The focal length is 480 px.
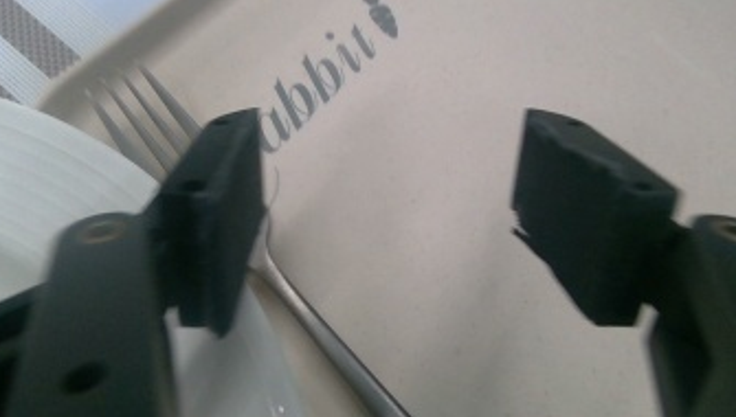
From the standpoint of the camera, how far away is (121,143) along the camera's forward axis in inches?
5.59

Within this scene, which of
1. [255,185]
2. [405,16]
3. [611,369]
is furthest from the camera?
[405,16]

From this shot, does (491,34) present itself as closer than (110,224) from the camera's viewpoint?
No

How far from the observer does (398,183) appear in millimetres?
153

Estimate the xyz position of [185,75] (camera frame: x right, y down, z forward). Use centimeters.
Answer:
(-5.9, -4.3, 15.2)

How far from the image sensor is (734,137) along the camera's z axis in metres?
0.18

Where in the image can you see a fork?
[258,246]

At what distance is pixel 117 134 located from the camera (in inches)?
5.60

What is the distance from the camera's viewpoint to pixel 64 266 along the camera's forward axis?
6.7cm

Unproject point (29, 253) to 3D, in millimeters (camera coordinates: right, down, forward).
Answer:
(-77, 10, 107)

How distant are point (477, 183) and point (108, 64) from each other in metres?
0.12

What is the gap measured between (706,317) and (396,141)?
10.5cm

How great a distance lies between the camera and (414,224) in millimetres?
150

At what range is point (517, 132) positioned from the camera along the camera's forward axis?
164 mm

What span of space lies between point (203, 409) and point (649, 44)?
7.74 inches

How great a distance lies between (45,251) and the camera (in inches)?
4.21

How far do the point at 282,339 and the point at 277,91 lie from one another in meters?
0.08

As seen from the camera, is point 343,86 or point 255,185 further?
point 343,86
